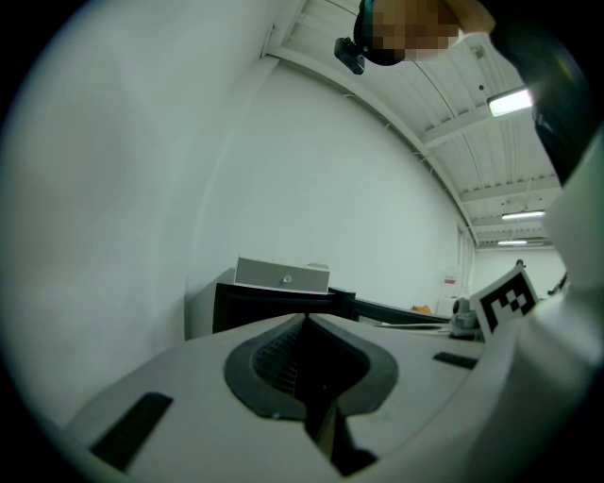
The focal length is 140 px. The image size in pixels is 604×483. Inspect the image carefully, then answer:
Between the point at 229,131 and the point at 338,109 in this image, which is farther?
the point at 338,109

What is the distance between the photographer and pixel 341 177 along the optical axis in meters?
0.914

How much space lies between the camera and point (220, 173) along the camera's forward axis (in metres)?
0.610

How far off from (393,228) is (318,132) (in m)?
0.972

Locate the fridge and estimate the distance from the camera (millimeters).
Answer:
(274, 306), 340 millimeters

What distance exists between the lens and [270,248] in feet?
2.286

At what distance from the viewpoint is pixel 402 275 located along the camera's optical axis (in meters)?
1.128

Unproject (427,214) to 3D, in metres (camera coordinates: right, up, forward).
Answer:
(1.555, 0.332, 1.442)

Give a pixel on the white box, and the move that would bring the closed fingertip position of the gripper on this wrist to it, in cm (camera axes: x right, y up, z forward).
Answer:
(281, 275), offset (-6.0, -3.1, 22.7)

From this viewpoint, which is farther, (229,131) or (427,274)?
(427,274)

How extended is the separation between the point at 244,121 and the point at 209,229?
2.217 feet

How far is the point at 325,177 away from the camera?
86.1 cm

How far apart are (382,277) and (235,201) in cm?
112.9

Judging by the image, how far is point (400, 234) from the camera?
1.148m

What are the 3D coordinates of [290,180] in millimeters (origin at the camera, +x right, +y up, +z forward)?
(-72, 341, 765)

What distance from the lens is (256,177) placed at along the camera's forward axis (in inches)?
27.06

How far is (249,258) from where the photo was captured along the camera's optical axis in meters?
0.316

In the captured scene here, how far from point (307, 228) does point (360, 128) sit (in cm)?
113.0

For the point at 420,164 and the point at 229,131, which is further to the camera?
the point at 420,164
